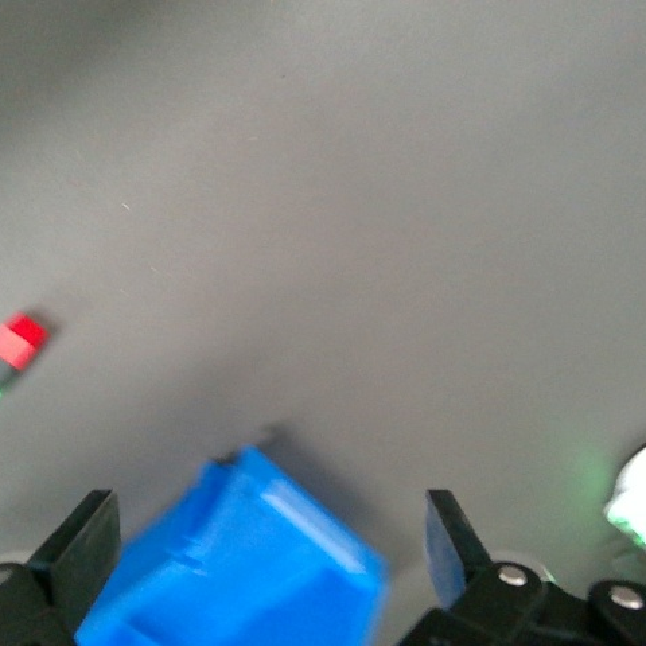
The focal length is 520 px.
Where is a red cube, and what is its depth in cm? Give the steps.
Location: (18, 339)
Edges: (3, 359), (32, 320)
Size in pixels = √((32 − 3)² + (359 − 320)²) = 49 px
Actual size ≈ 4.9 cm
Distance from the camera = focal length × actual size ÷ size in pixels = 520 × 4.9 ÷ 49 = 52.0 cm
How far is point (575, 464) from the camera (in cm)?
66.8
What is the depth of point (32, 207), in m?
0.515
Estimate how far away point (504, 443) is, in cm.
64.9
